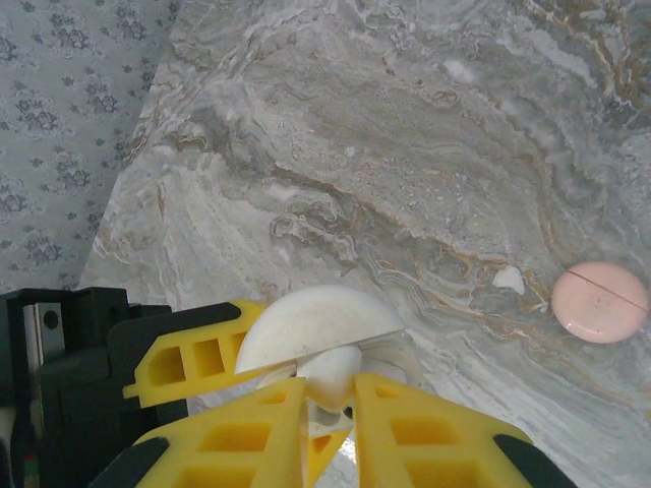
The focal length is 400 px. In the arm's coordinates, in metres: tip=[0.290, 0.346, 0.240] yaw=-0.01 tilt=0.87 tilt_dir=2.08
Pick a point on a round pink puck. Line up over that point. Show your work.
Round pink puck: pixel (600, 301)
Going straight down, the gripper lands at: (332, 394)
Gap right in the image ≈ 0.070 m
Gap up in the image ≈ 0.039 m
Image right, in the arm's axes = (cos(yaw), sin(yaw)) = (cos(-0.01), sin(-0.01)) = (1.000, -0.010)
Image up, in the arm's axes = (-sin(yaw), cos(yaw)) = (0.010, 1.000)
Move = gap right * image right + gap up * image up = 0.070 * (1.000, -0.010) + 0.039 * (0.010, 1.000) = (0.070, 0.038) m
Goal = tip + move = (0.290, 0.346) + (0.070, 0.038) = (0.360, 0.384) m
Length of the move = sqrt(0.070^2 + 0.038^2) = 0.080 m
Already lined up (within 0.02 m)? 0.080 >= 0.02, so no
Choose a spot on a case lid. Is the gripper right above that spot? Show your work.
Case lid: pixel (315, 317)
Going straight down, the gripper lands at: (332, 394)
Gap right in the image ≈ -0.004 m
Gap up in the image ≈ 0.018 m
Image right, in the arm's axes = (cos(yaw), sin(yaw)) = (cos(-0.01), sin(-0.01)) = (1.000, -0.010)
Image up, in the arm's axes = (-sin(yaw), cos(yaw)) = (0.010, 1.000)
Move = gap right * image right + gap up * image up = -0.004 * (1.000, -0.010) + 0.018 * (0.010, 1.000) = (-0.004, 0.018) m
Goal = tip + move = (0.290, 0.346) + (-0.004, 0.018) = (0.286, 0.364) m
Length of the move = sqrt((-0.004)^2 + 0.018^2) = 0.018 m
Lined up (within 0.02 m)? 0.018 < 0.02, so yes
